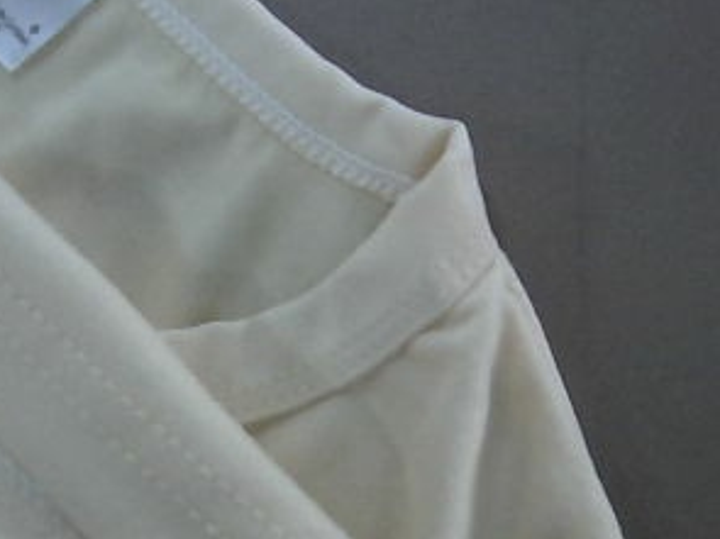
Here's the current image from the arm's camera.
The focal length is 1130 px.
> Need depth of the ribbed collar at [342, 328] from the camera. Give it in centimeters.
Around 18.8 centimeters
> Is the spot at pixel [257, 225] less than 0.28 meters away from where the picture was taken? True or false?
True
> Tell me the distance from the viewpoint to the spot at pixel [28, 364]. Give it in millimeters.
Around 179 millimeters
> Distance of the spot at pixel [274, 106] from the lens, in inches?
Around 8.0 inches
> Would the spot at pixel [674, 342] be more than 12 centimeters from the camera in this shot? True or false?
True
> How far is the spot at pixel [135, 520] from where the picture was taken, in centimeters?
Around 16.7 centimeters
